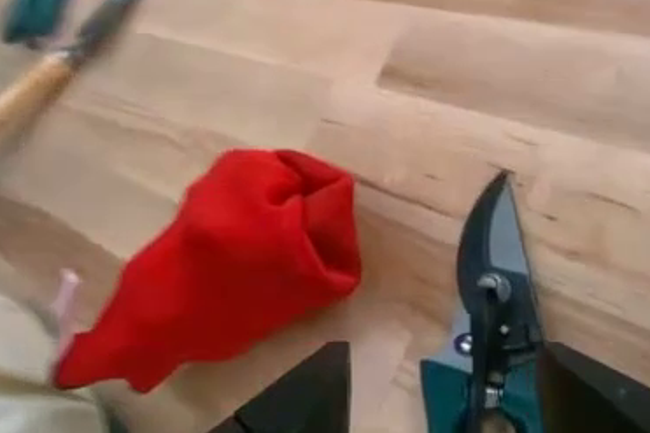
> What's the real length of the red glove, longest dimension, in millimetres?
123 mm, roughly.
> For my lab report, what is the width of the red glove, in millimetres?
Around 60 mm across.
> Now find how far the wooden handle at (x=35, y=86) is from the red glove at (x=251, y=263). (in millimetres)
Estimated: 307 mm.
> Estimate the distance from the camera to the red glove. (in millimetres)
Around 204 mm.
